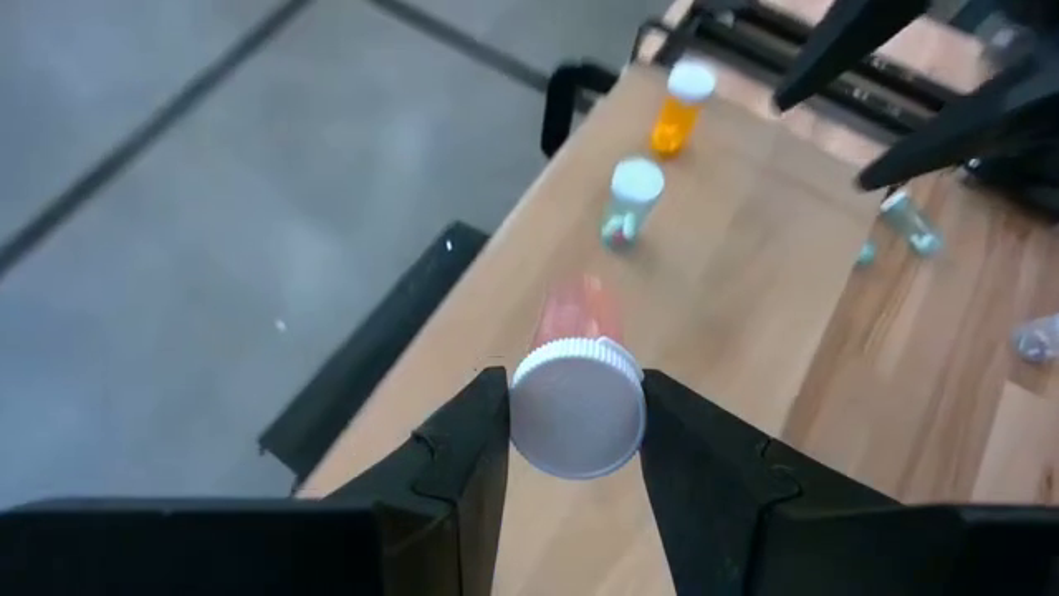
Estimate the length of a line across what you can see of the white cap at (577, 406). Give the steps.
Actual size ~ 2.6 cm
Edge pixels: (577, 338), (577, 479)
Size in the image = 479 - 338 = 141 px
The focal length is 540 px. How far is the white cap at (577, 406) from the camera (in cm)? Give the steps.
Distance = focal length * actual size / size in the image = 540 * 2.6 / 141 = 10.0 cm
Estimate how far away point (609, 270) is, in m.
0.326
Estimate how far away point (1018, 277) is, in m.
0.503
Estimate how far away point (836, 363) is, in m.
0.465
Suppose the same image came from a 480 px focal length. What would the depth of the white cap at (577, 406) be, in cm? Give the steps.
Distance = focal length * actual size / size in the image = 480 * 2.6 / 141 = 8.9 cm
